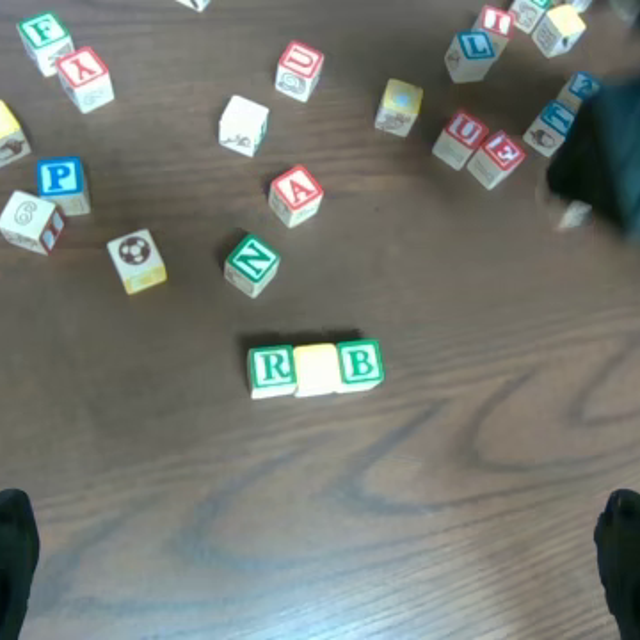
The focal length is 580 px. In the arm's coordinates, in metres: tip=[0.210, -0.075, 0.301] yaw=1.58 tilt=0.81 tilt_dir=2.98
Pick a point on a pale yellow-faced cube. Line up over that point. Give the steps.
Pale yellow-faced cube: at (317, 356)
Going straight down, the gripper lands at: (229, 524)
Offset right in the image ≈ 0.053 m
Offset up in the image ≈ 0.110 m
Image right, in the arm's axes = (cos(yaw), sin(yaw)) = (cos(1.58), sin(1.58)) = (-0.009, 1.000)
Image up, in the arm's axes = (-sin(yaw), cos(yaw)) = (-1.000, -0.009)
Move = offset right × image right + offset up × image up = 0.053 × (-0.009, 1.000) + 0.110 × (-1.000, -0.009) = (-0.110, 0.052) m
Goal = tip + move = (0.210, -0.075) + (-0.110, 0.052) = (0.100, -0.023) m
Distance to move = √((-0.110)² + 0.052²) = 0.122 m
Lined up to begin with (within 0.02 m)? 0.122 ≥ 0.02, so no
